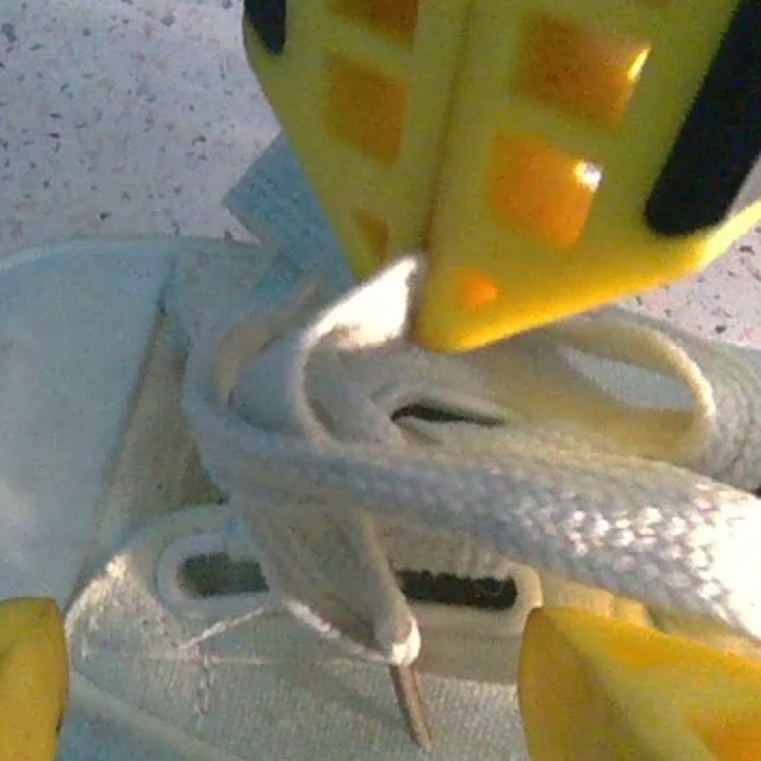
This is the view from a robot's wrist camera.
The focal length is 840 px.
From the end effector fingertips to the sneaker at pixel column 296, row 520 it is 0.016 m.
